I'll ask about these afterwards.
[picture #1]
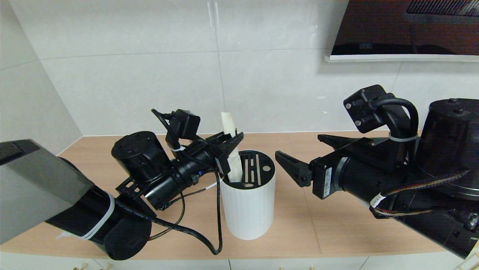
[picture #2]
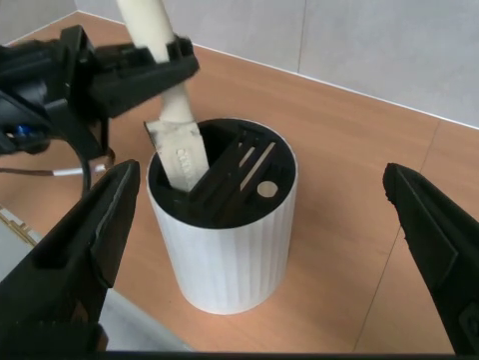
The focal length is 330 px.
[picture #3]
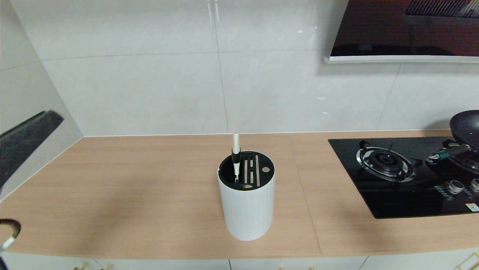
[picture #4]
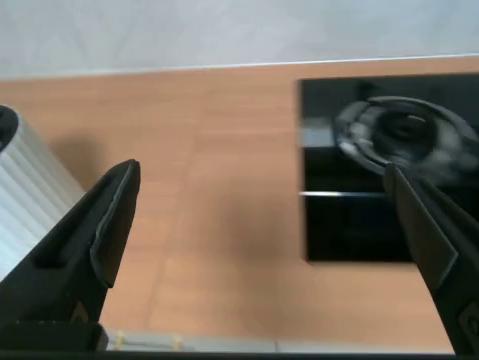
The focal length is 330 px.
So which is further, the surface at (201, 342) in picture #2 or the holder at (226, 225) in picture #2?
the surface at (201, 342) in picture #2
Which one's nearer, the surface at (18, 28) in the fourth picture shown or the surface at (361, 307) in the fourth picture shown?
the surface at (361, 307) in the fourth picture shown
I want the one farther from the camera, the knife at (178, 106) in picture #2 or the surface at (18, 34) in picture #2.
the surface at (18, 34) in picture #2
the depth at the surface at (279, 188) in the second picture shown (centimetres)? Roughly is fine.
29 centimeters
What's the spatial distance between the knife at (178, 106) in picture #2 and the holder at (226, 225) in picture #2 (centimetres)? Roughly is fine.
10 centimeters
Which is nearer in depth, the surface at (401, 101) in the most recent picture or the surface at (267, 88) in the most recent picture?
the surface at (401, 101) in the most recent picture
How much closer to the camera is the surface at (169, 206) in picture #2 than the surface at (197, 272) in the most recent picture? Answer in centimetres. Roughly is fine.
17 centimeters
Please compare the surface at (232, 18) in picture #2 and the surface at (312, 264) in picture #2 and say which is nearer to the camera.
the surface at (312, 264) in picture #2
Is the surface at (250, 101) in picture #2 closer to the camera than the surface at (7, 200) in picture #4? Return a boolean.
false
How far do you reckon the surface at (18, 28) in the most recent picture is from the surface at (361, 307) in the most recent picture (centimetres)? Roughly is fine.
93 centimeters
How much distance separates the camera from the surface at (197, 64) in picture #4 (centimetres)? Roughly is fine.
80 centimeters
